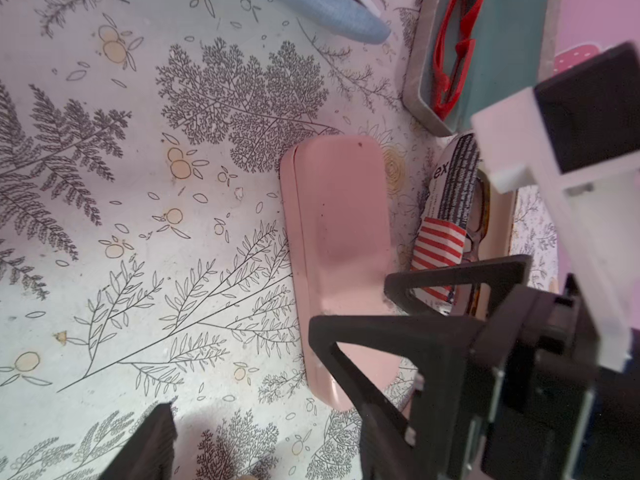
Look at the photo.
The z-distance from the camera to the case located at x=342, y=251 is 20.9 cm.
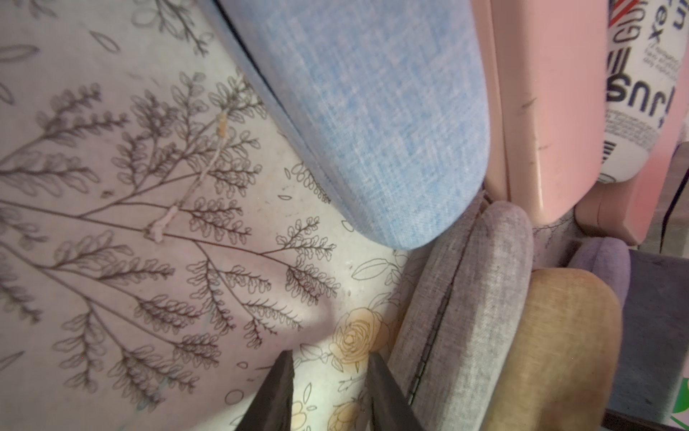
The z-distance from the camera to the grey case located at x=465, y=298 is 9.2 cm.
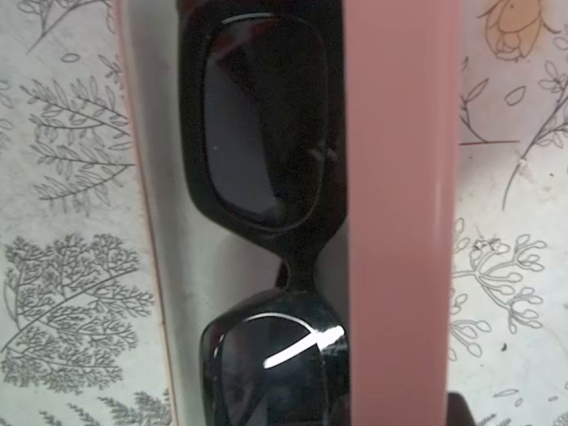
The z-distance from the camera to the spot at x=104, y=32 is 15.6 cm.
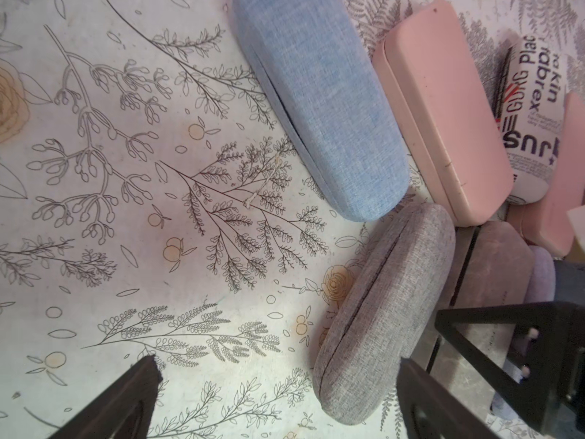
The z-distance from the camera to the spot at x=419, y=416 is 7.9 cm.
